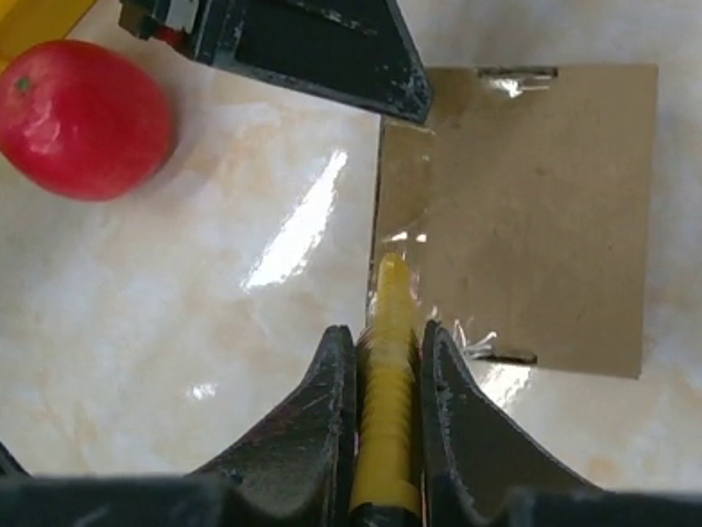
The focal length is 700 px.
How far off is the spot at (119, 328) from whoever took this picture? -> 0.391 meters.
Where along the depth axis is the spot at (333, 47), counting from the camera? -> 0.215 meters.
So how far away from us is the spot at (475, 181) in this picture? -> 0.260 meters.
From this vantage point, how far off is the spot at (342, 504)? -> 0.088 meters.
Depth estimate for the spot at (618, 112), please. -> 0.241 meters.
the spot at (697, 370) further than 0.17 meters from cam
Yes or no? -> Yes.
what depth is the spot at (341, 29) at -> 0.214 meters.
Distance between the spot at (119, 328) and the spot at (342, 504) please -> 0.328 meters.
